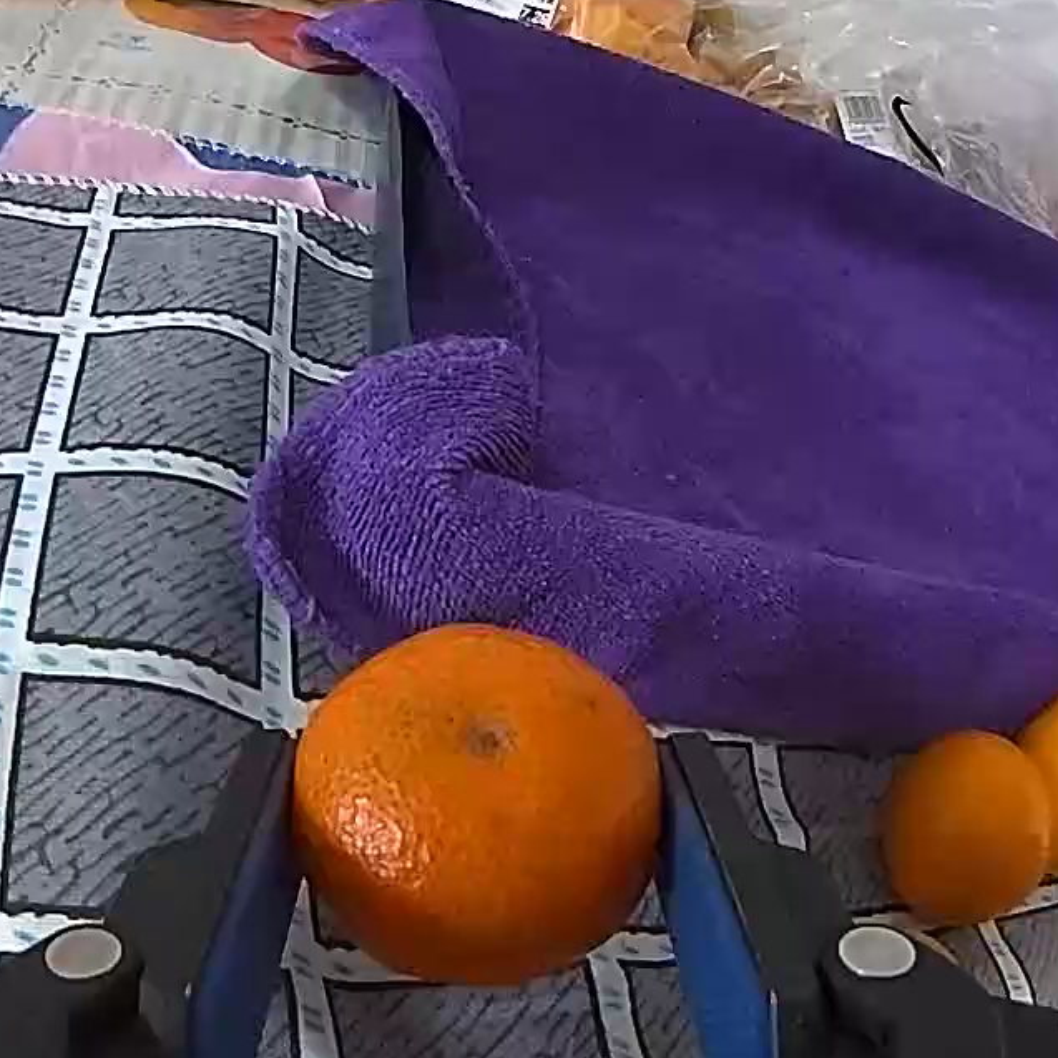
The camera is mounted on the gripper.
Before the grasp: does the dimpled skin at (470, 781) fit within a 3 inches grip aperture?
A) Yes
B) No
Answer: A
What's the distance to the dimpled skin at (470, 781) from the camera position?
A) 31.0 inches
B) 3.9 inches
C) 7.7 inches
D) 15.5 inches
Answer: B
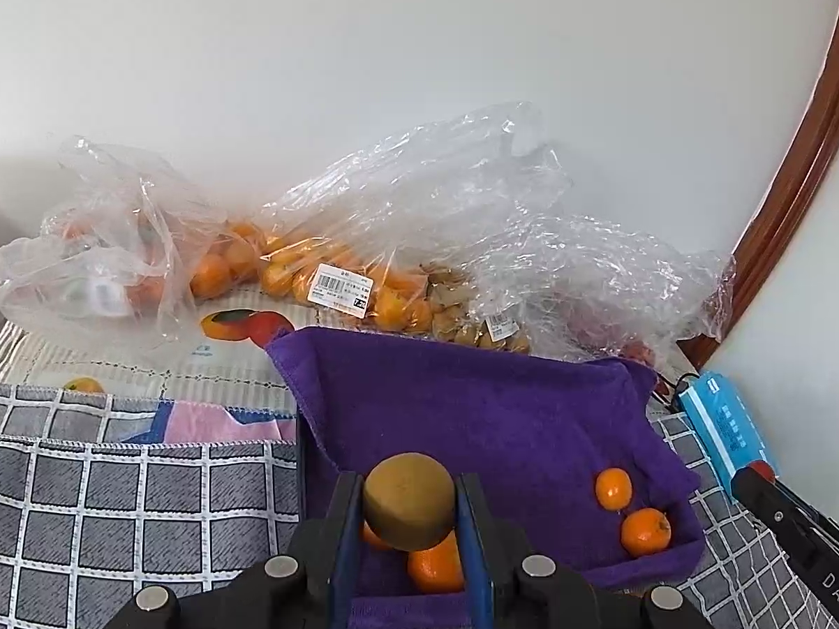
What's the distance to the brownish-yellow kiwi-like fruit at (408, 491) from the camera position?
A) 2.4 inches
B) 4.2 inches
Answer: B
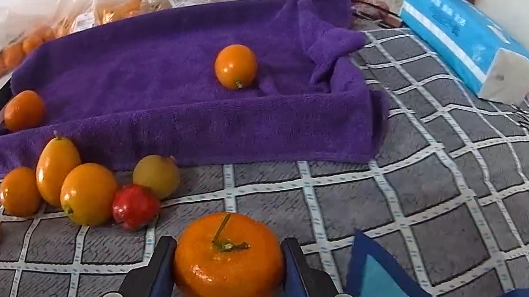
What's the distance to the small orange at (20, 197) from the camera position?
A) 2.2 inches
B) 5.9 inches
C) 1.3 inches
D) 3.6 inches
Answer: B
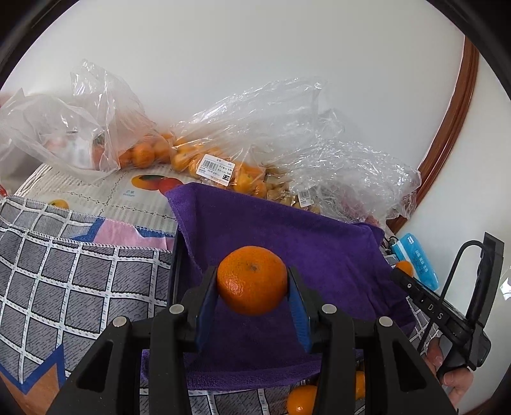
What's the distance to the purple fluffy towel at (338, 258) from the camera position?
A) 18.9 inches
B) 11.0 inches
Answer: B
